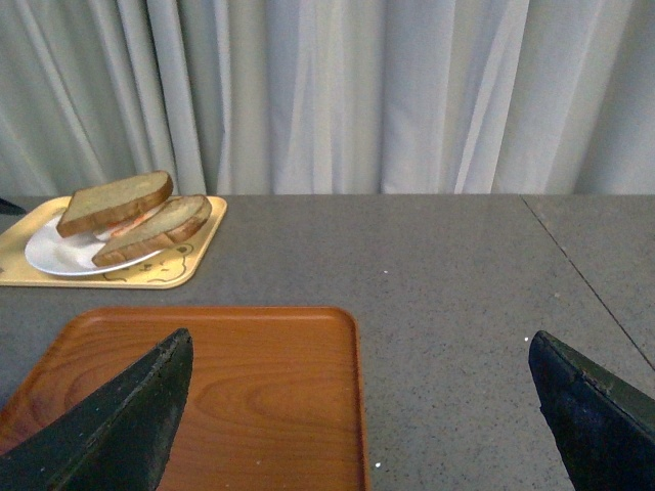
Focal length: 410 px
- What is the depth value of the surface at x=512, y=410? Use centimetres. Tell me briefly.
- The surface at x=512, y=410 is at a depth of 34.9 centimetres.
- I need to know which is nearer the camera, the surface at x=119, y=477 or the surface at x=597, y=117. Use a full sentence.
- Checking the surface at x=119, y=477 against the surface at x=597, y=117, the one with less depth is the surface at x=119, y=477.
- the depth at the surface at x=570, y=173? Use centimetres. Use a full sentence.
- Seen from the camera, the surface at x=570, y=173 lies at a depth of 68.6 centimetres.
